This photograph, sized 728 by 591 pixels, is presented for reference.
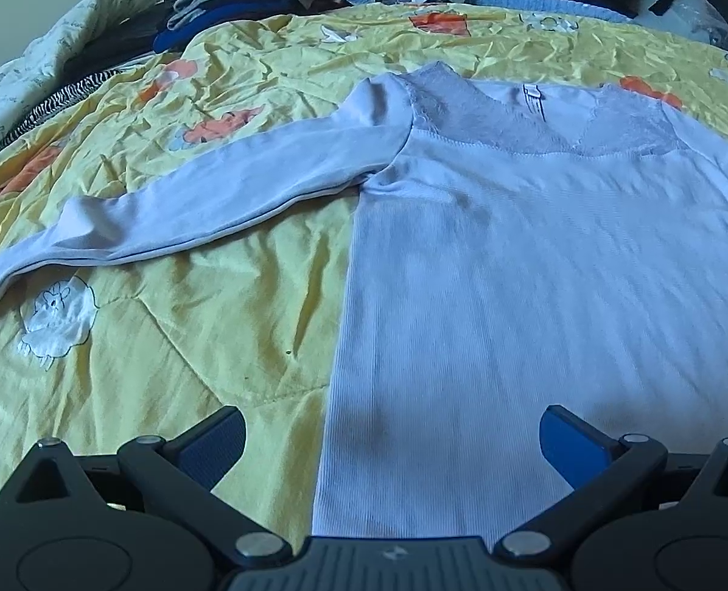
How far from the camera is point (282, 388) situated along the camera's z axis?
199 mm

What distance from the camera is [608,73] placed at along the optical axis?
0.421 m

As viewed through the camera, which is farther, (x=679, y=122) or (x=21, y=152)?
(x=21, y=152)

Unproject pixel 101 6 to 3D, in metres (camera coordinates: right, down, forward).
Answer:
(-0.639, -0.683, 0.786)

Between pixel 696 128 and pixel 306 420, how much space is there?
43.1cm

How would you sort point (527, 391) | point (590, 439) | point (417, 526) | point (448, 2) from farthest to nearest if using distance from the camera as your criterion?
point (448, 2) → point (527, 391) → point (417, 526) → point (590, 439)

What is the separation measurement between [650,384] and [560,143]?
21.5 centimetres

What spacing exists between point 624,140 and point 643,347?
0.705 ft

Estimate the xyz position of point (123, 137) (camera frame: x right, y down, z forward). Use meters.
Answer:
(-0.245, -0.159, 0.394)

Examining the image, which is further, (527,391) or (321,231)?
(321,231)

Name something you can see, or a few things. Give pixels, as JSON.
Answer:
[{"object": "quilted blanket", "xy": [3, 98]}]

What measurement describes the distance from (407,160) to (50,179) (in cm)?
39.3

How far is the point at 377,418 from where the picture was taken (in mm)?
182

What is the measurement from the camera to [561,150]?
0.309 meters

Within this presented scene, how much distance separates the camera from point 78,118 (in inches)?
20.58

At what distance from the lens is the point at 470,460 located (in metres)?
0.166

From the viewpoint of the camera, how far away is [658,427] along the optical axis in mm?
159

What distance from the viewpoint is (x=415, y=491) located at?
0.526ft
